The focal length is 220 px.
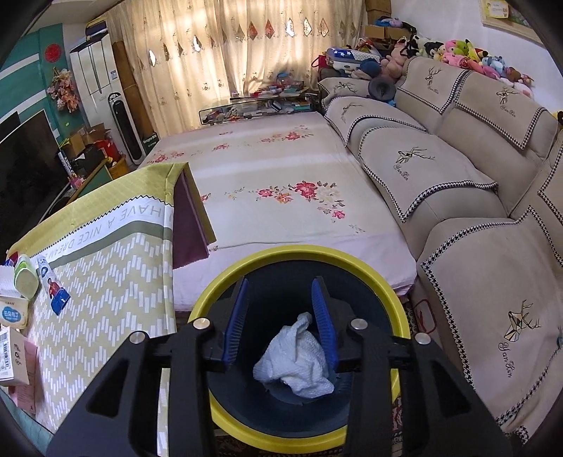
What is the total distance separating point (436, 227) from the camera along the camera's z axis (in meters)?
0.60

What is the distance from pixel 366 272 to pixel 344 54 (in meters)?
2.11

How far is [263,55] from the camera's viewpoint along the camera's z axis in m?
1.93

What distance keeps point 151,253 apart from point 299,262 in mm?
187

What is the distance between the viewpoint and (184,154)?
1680 millimetres

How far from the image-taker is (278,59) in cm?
196.6

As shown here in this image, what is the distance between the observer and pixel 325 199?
107.5cm

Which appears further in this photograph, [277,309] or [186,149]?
[186,149]

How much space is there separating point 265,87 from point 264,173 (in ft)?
5.30

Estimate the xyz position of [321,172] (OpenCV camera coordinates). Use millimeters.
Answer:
(248, -349, 1249)

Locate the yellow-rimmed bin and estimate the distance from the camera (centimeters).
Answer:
(387,292), 21.4 centimeters

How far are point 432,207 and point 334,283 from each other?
1.994 feet

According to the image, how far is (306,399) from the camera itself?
0.26m

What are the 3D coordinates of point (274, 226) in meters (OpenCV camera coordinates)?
(-0.022, -0.018, 0.975)

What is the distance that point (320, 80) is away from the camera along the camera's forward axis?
1.82 meters

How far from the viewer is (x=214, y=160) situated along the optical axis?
149.3cm

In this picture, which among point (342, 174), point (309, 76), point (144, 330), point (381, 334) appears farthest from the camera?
point (309, 76)

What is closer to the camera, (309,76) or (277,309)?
(277,309)
